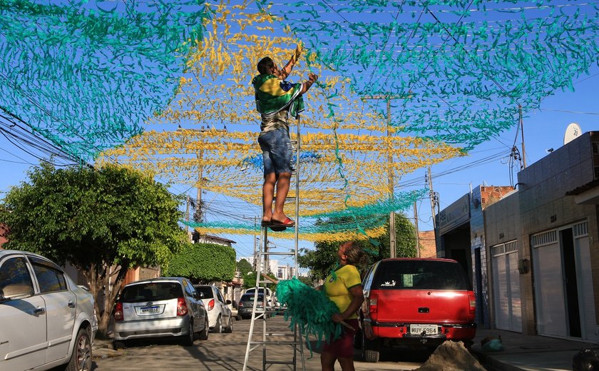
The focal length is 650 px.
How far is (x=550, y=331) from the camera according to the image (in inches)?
658

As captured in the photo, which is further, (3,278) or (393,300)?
(393,300)

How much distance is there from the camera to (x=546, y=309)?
16922mm

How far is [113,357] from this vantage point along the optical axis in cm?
1298

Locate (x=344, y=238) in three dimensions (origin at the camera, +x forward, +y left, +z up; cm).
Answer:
(3056, -212, -248)

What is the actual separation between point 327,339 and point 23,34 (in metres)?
5.36

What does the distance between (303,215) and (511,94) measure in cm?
1445

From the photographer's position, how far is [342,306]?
6367 millimetres

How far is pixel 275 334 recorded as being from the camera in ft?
25.1

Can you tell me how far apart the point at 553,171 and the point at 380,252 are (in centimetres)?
2942

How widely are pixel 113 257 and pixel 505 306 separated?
12129 mm

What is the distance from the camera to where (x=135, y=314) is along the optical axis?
48.9 feet

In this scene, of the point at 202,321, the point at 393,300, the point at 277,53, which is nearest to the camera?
the point at 277,53

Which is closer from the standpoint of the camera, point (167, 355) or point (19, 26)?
point (19, 26)

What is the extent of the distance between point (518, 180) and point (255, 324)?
13212 mm

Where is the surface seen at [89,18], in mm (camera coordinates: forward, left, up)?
(7723, 2480, 1975)

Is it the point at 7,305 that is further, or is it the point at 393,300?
the point at 393,300

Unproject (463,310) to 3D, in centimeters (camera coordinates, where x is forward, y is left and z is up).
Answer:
(1130, -283, -216)

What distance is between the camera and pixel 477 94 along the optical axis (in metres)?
10.6

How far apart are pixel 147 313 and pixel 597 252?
984 centimetres

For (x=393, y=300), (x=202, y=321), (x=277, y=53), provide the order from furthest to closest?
(x=202, y=321) → (x=393, y=300) → (x=277, y=53)

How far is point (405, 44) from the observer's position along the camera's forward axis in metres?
9.01

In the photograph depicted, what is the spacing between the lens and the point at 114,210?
1717 cm
